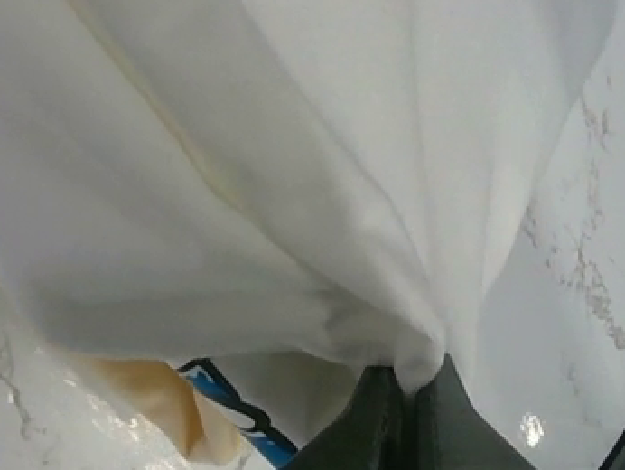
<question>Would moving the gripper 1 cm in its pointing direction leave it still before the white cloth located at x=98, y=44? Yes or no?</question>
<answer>yes</answer>
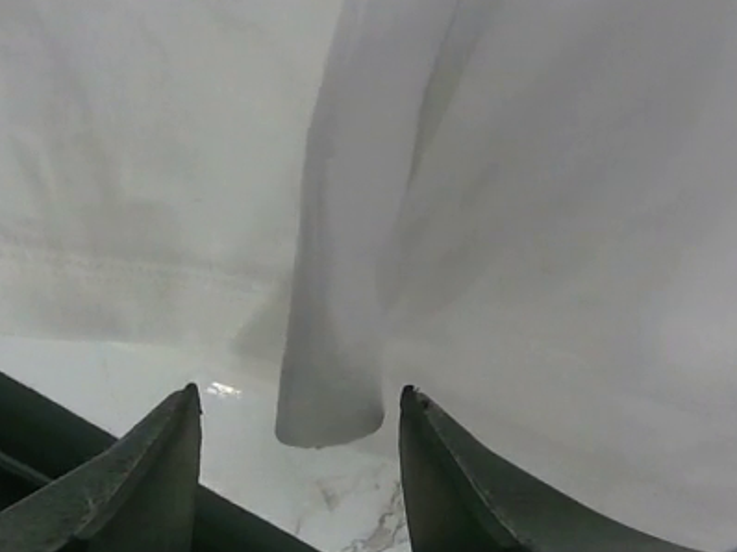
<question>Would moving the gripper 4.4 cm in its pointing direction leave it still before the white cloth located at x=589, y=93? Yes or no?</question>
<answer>yes</answer>
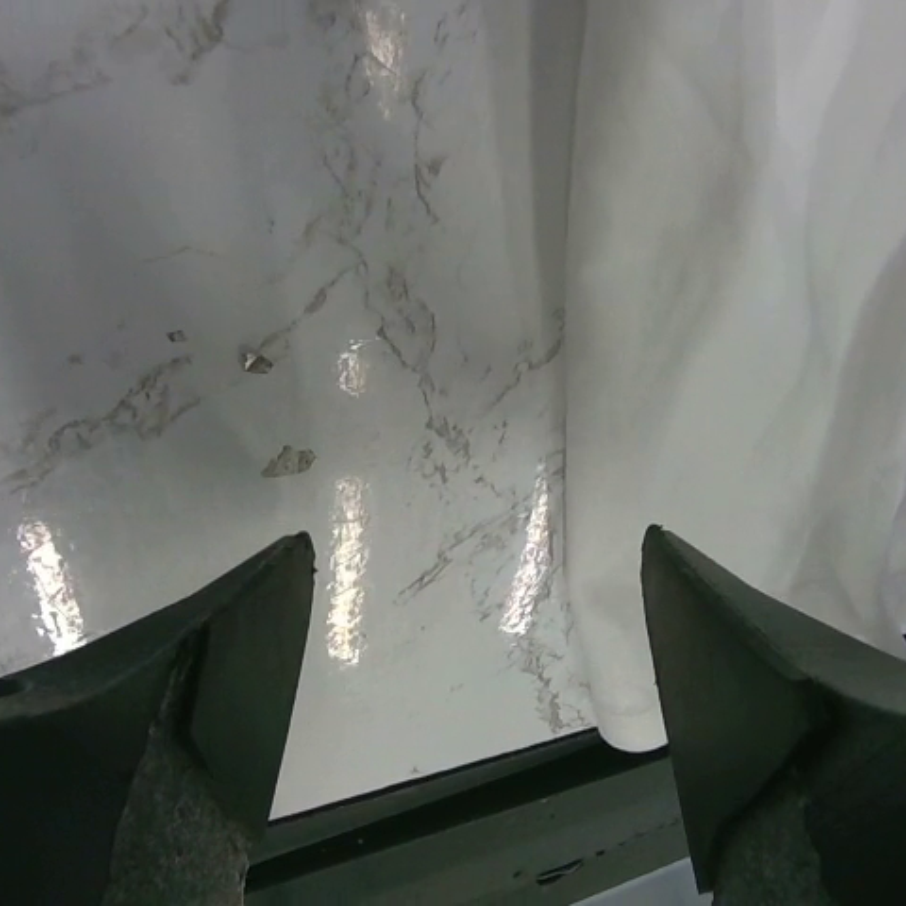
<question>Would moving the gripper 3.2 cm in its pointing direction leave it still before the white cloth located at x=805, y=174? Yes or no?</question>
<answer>yes</answer>
